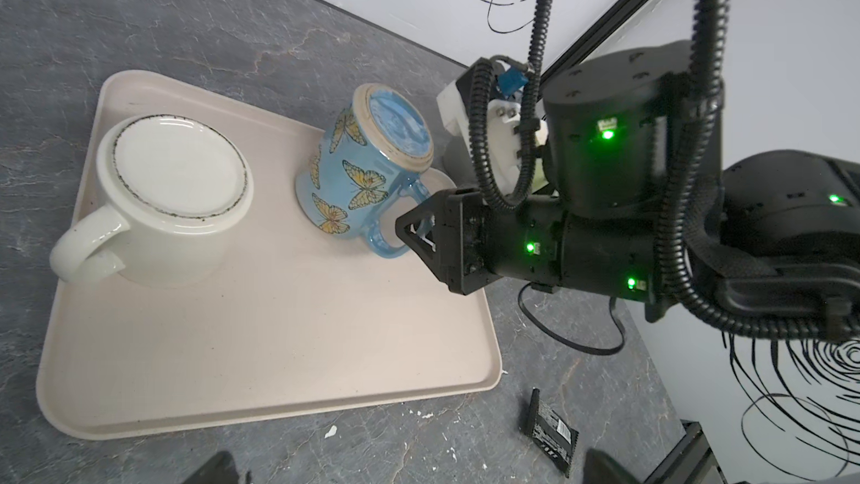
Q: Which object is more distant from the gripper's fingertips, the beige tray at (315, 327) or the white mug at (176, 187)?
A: The beige tray
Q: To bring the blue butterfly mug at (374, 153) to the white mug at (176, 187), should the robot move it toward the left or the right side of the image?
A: Left
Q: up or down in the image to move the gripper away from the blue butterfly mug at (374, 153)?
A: Down
